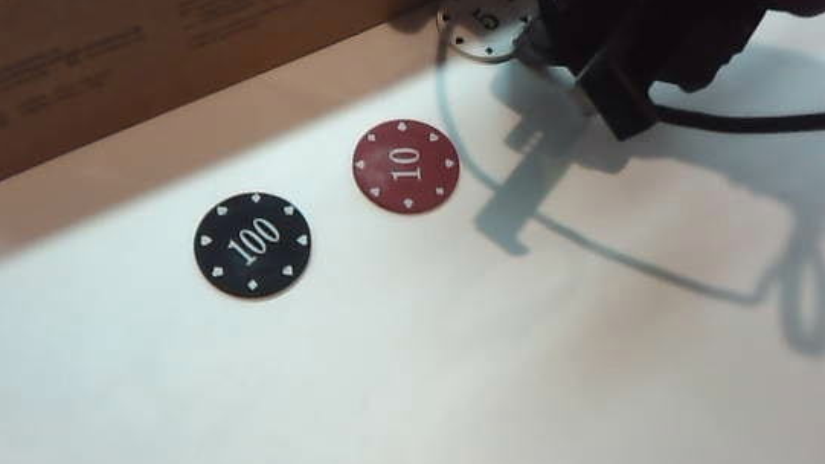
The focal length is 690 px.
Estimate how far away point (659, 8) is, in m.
0.171
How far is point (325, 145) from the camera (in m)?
0.250
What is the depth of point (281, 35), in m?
0.252
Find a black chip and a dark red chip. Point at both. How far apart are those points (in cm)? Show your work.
Black chip: at (252, 241), depth: about 23.0 cm
Dark red chip: at (404, 161), depth: about 24.8 cm
Difference in the image plane: about 5.9 cm
Depth difference = 24.8 - 23.0 = 1.8 cm
Distance = sqrt(difference in the image plane^2 + depth difference^2) = sqrt(5.9^2 + 1.8^2) = 6.2 cm
